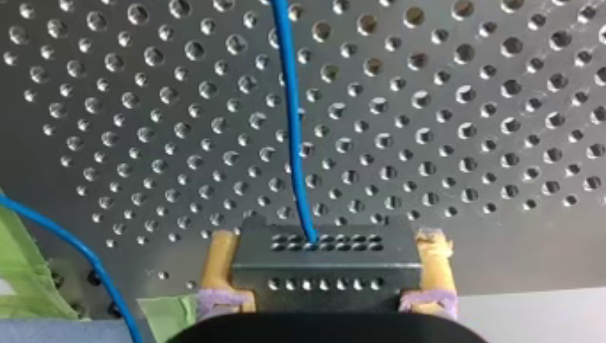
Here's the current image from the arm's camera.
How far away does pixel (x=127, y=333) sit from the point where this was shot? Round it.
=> 0.38 m
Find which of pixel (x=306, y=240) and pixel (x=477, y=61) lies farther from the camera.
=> pixel (x=477, y=61)
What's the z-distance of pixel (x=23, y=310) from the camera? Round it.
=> 0.38 m
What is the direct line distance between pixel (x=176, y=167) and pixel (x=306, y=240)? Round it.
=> 0.19 m
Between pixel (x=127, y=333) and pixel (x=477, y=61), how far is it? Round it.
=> 0.29 m
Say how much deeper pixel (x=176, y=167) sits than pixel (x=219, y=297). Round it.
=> 0.18 m
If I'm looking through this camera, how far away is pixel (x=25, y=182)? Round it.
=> 0.31 m
